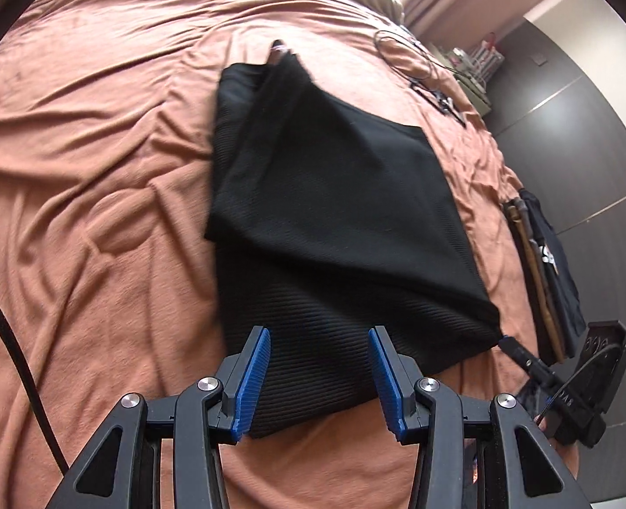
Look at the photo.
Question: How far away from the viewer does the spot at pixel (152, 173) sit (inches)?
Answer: 6.4 inches or so.

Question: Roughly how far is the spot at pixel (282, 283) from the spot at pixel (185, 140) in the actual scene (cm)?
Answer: About 14.1 centimeters.

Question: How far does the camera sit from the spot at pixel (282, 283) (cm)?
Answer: Its depth is about 15.6 centimeters.

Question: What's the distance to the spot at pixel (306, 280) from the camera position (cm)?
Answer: Its depth is about 16.3 centimeters.

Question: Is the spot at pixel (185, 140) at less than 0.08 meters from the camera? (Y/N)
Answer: N

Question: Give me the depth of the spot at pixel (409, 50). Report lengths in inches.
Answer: Depth: 20.6 inches.

